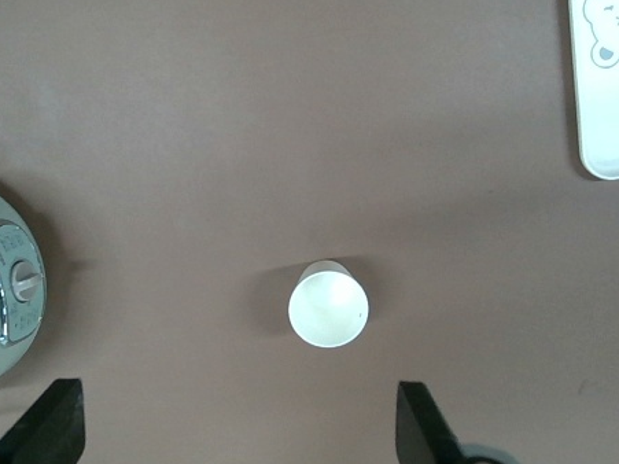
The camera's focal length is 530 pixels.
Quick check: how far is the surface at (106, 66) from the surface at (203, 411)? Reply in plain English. The 3D distance between the surface at (106, 66) and the surface at (203, 411) comes to 40.4 centimeters.
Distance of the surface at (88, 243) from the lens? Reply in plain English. The surface at (88, 243) has a depth from the camera of 57.9 centimeters.
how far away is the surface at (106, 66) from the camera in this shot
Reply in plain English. From where the picture was taken, the surface at (106, 66) is about 54.2 centimeters away.
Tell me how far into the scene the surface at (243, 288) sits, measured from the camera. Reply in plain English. The z-distance from the camera to the surface at (243, 288) is 59.8 centimeters.
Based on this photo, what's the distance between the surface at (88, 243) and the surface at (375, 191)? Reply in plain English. The straight-line distance between the surface at (88, 243) and the surface at (375, 191) is 32.3 centimeters.
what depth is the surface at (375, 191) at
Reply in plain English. Along the camera's viewing axis, the surface at (375, 191) is 58.3 centimeters out.
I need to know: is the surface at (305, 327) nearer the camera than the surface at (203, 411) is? yes
